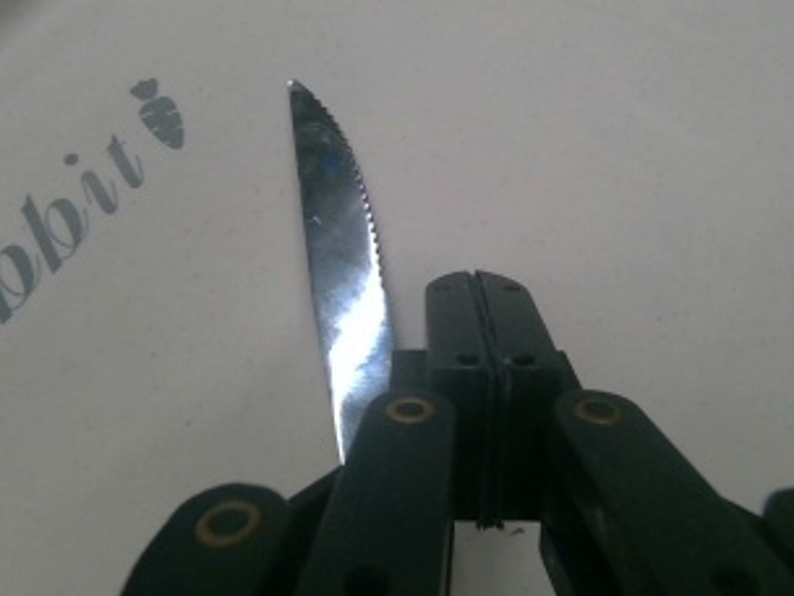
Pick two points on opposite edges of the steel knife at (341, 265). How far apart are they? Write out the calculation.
Real span ≈ 1.6 cm
Opposite edges: (308, 271), (380, 260)
Span in pixels = √((380 - 308)² + (271 - 260)²) = 73 px
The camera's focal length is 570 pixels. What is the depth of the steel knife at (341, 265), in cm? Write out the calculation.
Depth = focal length · real span / span in pixels = 570 · 1.6 / 73 = 12.5 cm
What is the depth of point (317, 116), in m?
0.13
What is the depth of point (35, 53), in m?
0.13
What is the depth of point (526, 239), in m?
0.13
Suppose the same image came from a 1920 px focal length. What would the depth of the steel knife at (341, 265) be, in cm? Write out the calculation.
Depth = focal length · real span / span in pixels = 1920 · 1.6 / 73 = 42.1 cm
